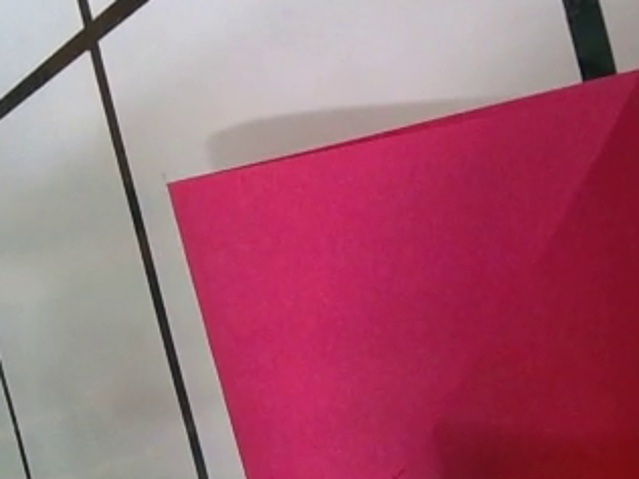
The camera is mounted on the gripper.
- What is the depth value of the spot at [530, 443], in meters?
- 0.082 meters
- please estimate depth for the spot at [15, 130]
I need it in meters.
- 0.190 meters
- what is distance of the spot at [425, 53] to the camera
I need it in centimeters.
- 9.2 centimeters
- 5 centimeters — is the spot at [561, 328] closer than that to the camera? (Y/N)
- N
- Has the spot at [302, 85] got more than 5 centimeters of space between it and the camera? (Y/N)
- Y
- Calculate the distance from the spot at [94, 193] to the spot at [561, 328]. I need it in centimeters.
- 11.2 centimeters
